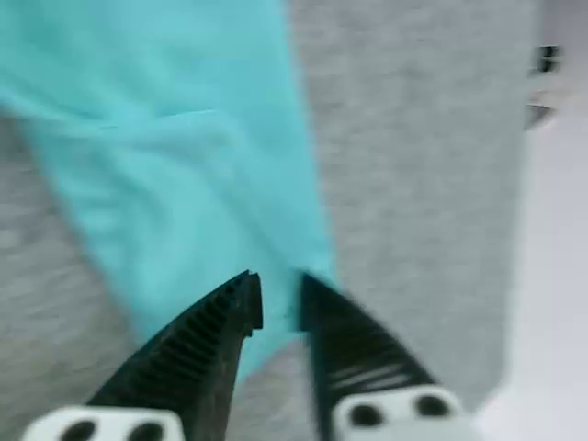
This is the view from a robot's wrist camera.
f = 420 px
Which is nearer to the camera, would you say: point 274,208 or the teal shirt @ 185,184? The teal shirt @ 185,184.
Which of point 556,306 and point 344,284 is at the greater distance from the camera? Point 556,306.
What's the range from the camera to point 446,62 in millimeters? Approx. 262 mm.
